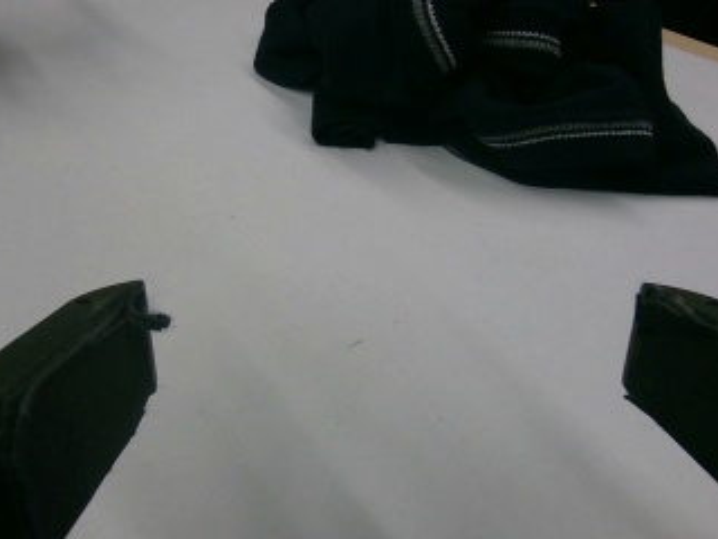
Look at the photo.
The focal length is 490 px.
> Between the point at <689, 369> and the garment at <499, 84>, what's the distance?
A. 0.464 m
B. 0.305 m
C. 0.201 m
C
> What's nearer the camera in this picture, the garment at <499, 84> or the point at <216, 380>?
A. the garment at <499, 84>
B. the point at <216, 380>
B
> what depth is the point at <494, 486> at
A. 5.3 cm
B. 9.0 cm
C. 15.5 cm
C
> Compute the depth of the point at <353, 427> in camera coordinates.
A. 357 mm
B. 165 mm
B
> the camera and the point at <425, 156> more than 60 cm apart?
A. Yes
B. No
B
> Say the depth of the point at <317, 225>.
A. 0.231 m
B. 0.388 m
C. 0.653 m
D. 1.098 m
A
